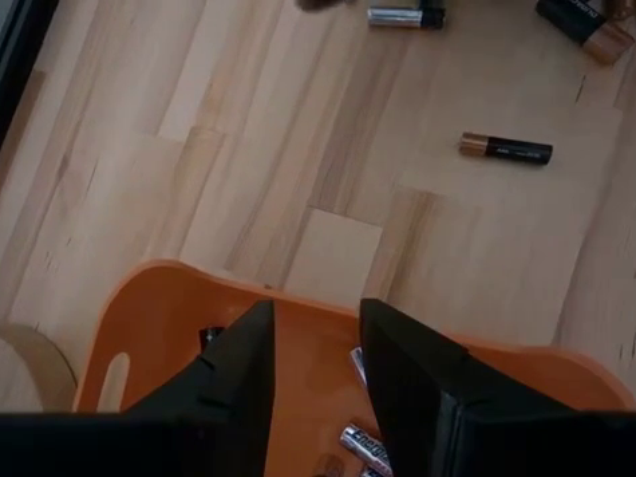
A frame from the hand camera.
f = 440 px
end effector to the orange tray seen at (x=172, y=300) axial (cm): 9
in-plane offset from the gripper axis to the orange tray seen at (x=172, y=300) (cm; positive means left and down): +6, +4
